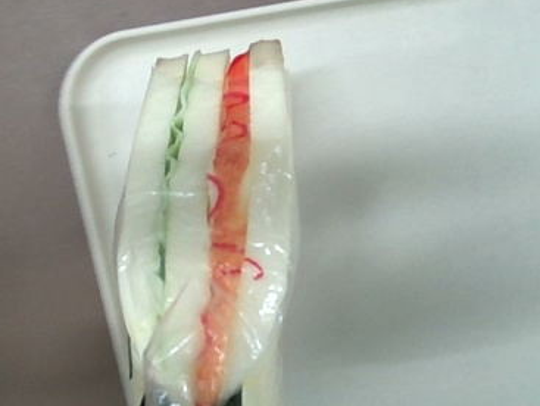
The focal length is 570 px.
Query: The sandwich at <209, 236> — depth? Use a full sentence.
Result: The camera is separated from the sandwich at <209, 236> by 164 mm.
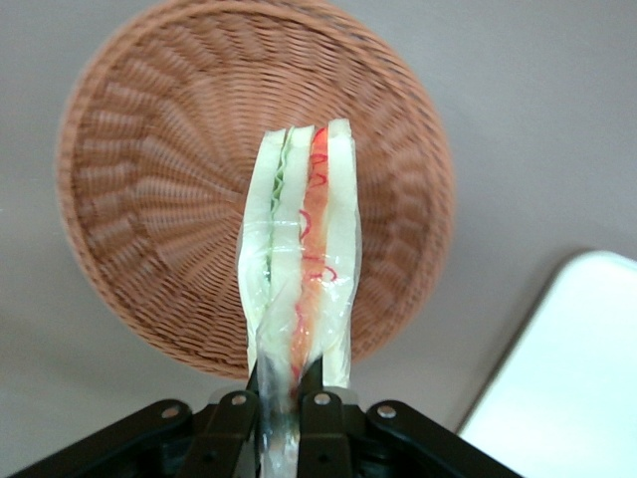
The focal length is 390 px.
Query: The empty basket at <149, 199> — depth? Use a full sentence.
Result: The camera is separated from the empty basket at <149, 199> by 329 mm.
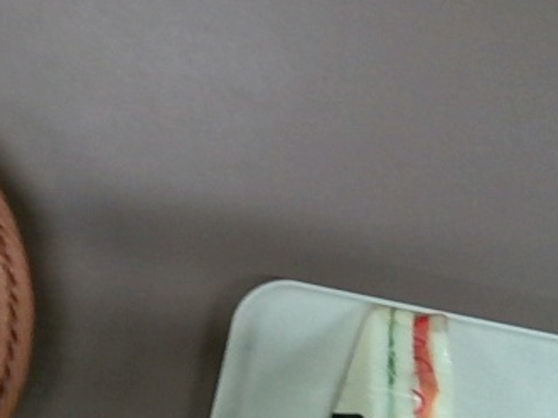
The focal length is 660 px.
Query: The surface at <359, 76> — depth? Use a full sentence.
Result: The camera is separated from the surface at <359, 76> by 412 mm.
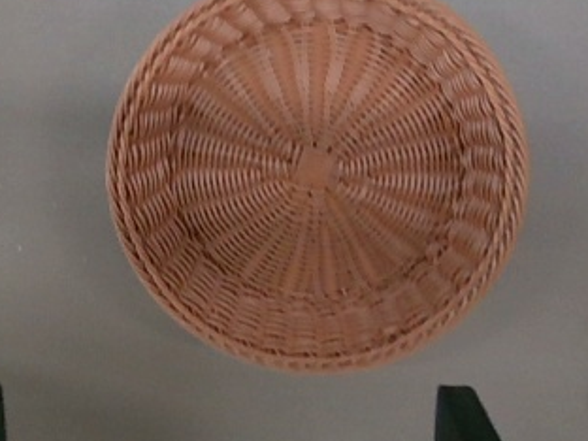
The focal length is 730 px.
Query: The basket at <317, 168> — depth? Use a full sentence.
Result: The camera is separated from the basket at <317, 168> by 549 mm.
